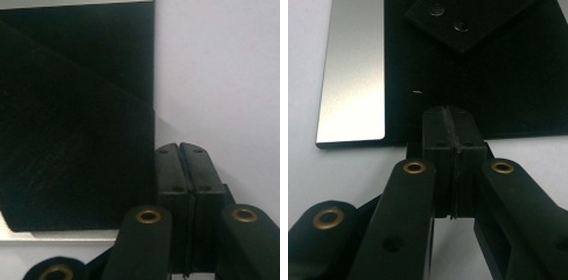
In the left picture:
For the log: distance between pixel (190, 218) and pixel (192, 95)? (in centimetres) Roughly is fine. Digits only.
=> 8
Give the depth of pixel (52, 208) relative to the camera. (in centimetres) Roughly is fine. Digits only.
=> 9
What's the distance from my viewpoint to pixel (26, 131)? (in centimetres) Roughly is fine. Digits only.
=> 11
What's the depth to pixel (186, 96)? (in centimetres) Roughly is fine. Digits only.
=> 14
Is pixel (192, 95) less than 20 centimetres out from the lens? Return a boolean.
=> true
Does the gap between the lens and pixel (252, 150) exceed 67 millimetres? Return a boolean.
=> true
